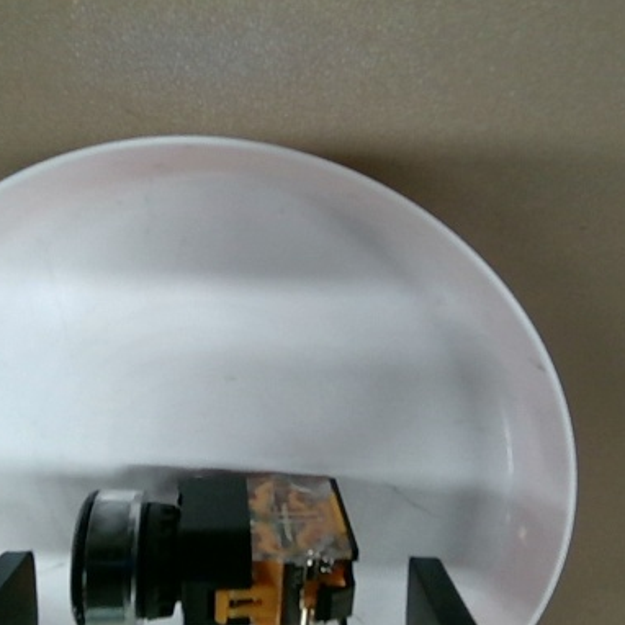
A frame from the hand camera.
How far is the white plate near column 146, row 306 from my fingertips? Use metres.
0.072 metres
